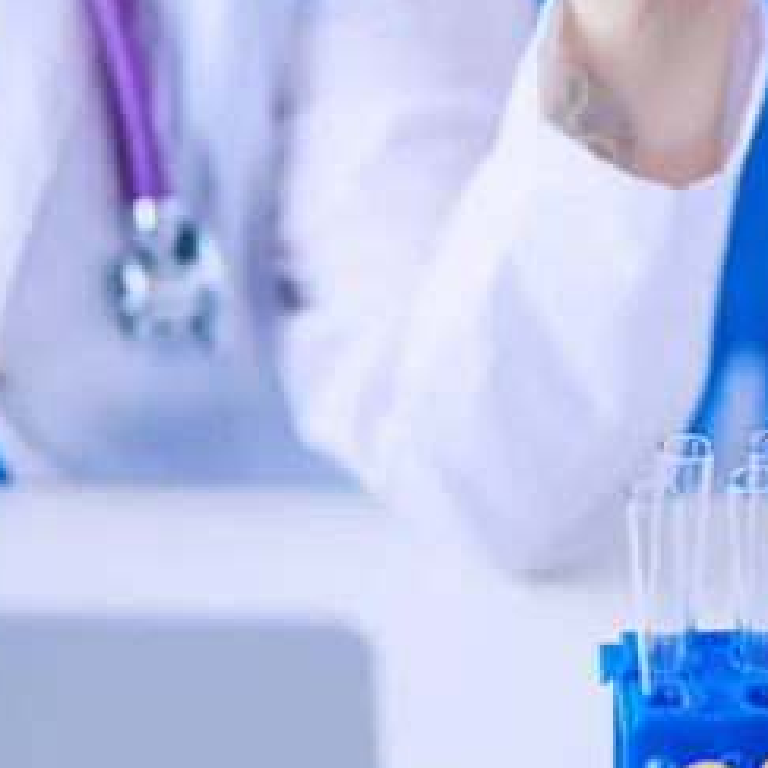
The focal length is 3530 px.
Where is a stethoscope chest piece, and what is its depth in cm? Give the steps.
Pixel: (169, 276)
Endpoints: (156, 200), (178, 342)
Span in pixels = √((178 - 156)² + (342 - 200)²) = 144 px
Real span ≈ 5.7 cm
Distance from the camera = focal length · real span / span in pixels = 3530 · 5.7 / 144 = 139.7 cm
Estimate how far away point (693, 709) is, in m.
0.995
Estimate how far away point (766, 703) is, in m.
1.001
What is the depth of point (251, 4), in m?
1.410
